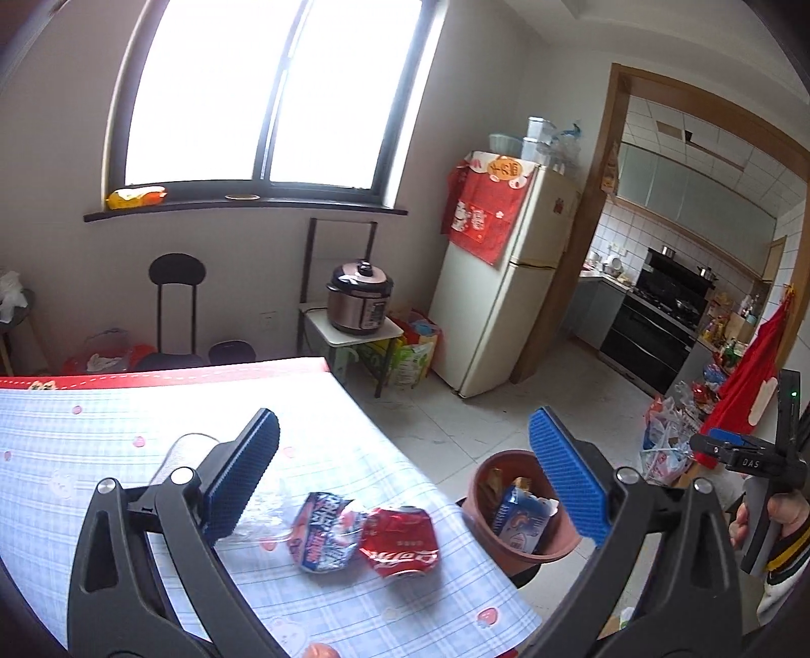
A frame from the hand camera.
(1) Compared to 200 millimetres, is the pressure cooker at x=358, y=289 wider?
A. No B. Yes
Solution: B. Yes
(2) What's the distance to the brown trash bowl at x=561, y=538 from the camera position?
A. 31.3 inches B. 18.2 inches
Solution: B. 18.2 inches
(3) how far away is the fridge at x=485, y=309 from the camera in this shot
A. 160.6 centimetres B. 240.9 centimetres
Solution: A. 160.6 centimetres
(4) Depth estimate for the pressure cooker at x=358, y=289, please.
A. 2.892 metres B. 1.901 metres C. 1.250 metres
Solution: C. 1.250 metres
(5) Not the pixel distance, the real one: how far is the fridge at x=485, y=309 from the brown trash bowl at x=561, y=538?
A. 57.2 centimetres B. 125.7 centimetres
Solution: B. 125.7 centimetres
